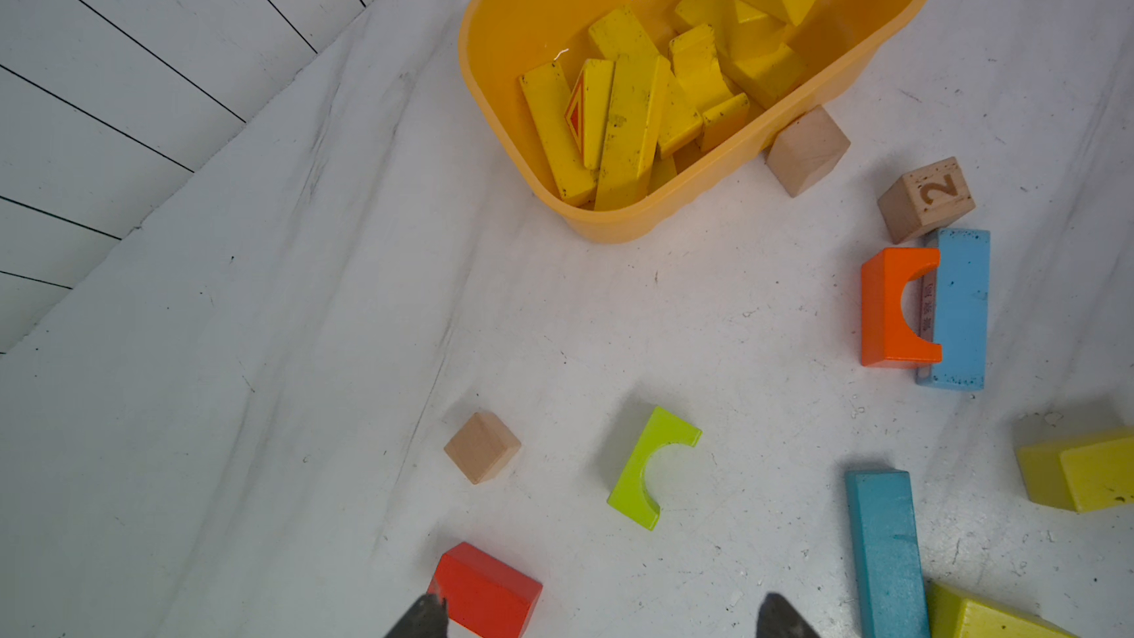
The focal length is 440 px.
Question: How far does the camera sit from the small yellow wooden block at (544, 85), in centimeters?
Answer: 29.2 cm

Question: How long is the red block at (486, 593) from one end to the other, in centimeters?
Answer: 6.0 cm

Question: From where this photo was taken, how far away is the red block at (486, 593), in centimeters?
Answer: 25.2 cm

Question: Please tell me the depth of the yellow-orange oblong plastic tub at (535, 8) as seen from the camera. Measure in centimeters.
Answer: 27.9 cm

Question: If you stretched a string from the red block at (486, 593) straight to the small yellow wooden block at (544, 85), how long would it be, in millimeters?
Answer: 298 mm

